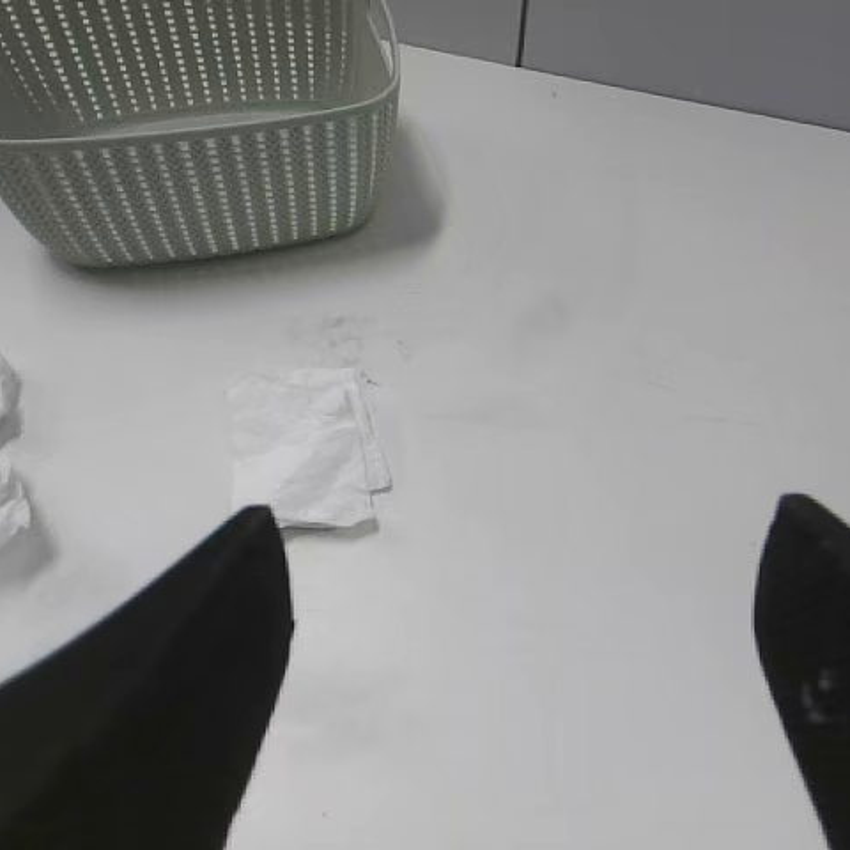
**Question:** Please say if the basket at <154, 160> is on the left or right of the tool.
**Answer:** Left

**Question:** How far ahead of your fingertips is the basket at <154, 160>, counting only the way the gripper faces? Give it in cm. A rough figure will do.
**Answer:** 31 cm

